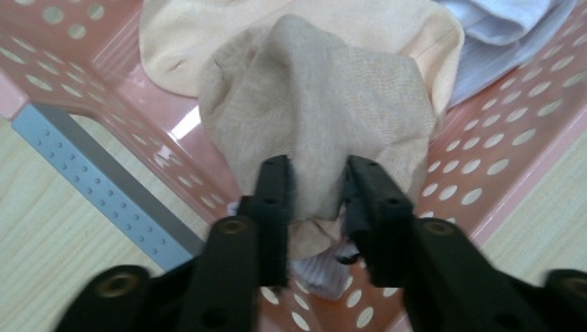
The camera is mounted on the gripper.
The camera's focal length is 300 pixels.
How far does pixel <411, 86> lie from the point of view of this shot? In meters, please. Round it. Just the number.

0.13

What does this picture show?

A black gripper is at a beige piece of fabric in a pink plastic basket that holds other pale cloth items.

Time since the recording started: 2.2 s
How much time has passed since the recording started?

2.2 seconds have passed since the recording started.

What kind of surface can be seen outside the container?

A light wood-grain surface.

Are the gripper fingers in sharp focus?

No, they are blurry.

